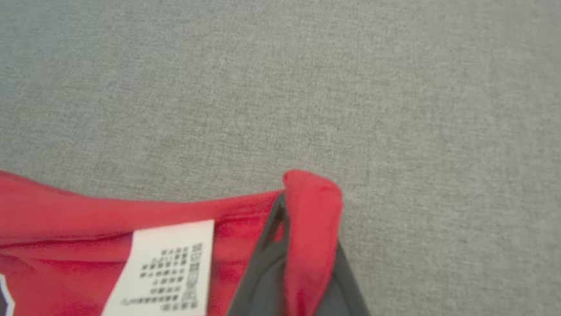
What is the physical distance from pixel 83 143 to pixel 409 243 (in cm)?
17.2

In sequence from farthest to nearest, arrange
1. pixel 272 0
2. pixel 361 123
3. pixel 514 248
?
pixel 272 0 → pixel 361 123 → pixel 514 248

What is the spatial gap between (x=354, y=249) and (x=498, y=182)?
0.077 meters

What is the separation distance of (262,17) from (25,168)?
160mm

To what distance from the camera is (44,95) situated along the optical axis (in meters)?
0.194

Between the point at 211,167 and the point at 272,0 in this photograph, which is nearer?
the point at 211,167

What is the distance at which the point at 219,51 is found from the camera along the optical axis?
19.7 centimetres

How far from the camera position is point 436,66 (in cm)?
17.8

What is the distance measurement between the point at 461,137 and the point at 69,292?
0.192 metres

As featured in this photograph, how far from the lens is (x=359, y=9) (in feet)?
0.680

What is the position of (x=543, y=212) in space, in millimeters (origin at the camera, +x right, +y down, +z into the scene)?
(121, 25, 133)

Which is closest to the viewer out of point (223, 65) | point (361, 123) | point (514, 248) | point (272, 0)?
point (514, 248)

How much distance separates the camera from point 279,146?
16.1 centimetres

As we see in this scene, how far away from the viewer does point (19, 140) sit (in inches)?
7.06

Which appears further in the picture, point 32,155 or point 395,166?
point 32,155

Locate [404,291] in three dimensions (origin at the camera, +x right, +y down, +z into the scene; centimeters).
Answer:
(5.1, 5.5, 12.4)

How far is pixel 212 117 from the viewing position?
0.568 feet

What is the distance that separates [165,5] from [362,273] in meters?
0.213

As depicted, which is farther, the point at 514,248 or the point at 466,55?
the point at 466,55

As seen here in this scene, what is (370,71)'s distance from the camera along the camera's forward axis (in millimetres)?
179

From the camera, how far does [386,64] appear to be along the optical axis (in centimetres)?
18.1

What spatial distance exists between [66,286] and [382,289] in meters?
0.132

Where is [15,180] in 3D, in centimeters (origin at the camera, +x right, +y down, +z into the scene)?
(-12.8, 1.1, 15.7)
